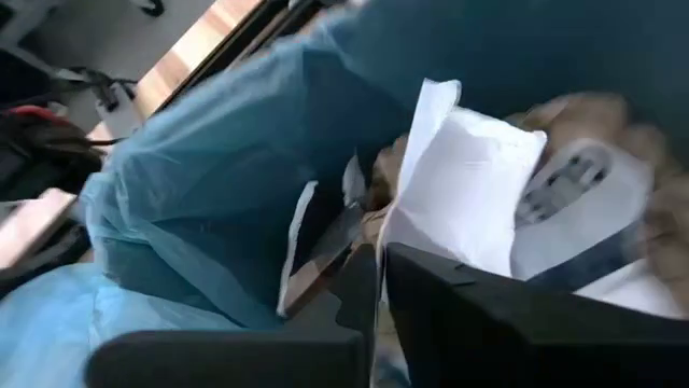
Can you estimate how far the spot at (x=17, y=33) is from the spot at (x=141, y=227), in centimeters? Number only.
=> 247.1
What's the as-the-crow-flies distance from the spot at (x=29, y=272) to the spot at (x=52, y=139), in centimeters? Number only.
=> 19.1
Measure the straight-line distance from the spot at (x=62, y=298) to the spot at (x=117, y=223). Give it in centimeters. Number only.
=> 39.0
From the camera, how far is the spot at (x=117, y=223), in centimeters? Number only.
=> 12.1
